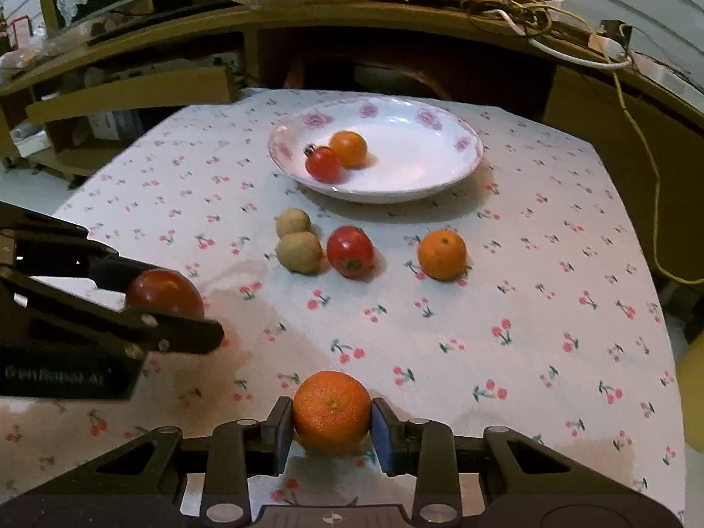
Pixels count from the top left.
A gripper closing on the red tomato near (x=349, y=248) needs an opening of about 3 centimeters.
The camera sees the white floral plate near (x=423, y=148) at a depth of 31 centimeters.
The red tomato near (x=349, y=248) appears at a camera distance of 22 centimeters.
